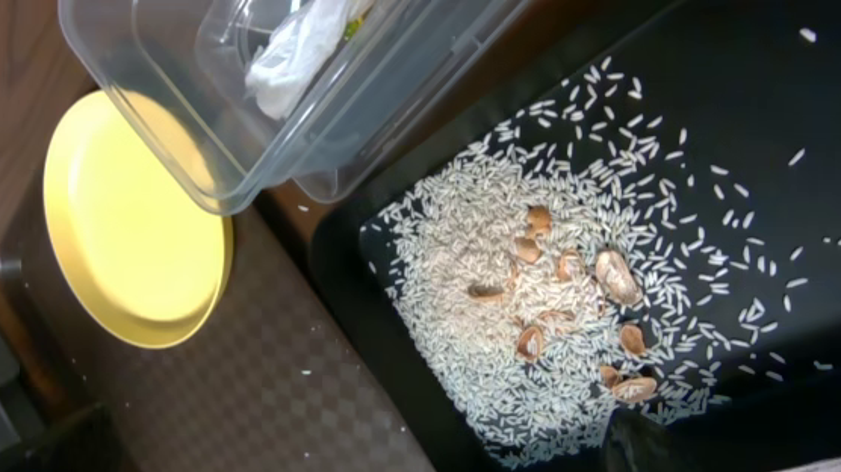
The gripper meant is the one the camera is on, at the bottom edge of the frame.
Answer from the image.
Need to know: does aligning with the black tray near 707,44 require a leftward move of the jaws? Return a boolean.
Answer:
false
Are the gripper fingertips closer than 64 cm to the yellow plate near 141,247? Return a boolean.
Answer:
true
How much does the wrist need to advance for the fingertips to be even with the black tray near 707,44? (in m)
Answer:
Roughly 0.145 m.
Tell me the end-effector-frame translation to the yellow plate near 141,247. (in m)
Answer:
Left by 0.164 m; down by 0.068 m; forward by 0.274 m.
